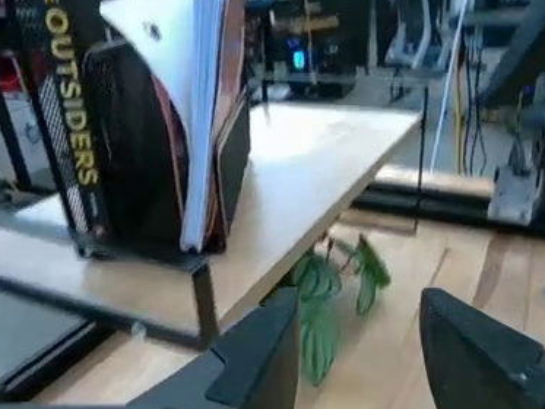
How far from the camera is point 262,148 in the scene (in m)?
0.43

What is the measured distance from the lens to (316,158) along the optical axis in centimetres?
39.6

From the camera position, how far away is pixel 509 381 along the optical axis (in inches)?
2.45

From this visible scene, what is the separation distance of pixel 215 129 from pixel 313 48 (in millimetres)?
3870

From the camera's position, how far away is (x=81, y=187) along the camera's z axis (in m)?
0.25

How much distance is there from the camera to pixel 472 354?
7.4cm

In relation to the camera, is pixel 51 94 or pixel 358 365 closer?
pixel 51 94

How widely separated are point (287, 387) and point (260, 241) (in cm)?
18.5

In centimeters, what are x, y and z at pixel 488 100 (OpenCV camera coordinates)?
(9.3, -4.5, 19.6)

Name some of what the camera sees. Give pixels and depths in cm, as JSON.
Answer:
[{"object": "board", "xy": [313, 148], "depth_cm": 42.2}]

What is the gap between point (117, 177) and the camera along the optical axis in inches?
10.11

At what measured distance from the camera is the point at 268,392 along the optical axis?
0.07 meters

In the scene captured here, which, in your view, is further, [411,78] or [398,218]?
[411,78]

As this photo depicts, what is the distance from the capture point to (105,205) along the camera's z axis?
251mm

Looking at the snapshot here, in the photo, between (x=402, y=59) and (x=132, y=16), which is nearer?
(x=132, y=16)

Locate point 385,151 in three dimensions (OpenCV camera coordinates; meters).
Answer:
(0.097, -0.045, 0.400)

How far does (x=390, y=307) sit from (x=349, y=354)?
0.08 metres

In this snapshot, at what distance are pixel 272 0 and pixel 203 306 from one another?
3.98 metres
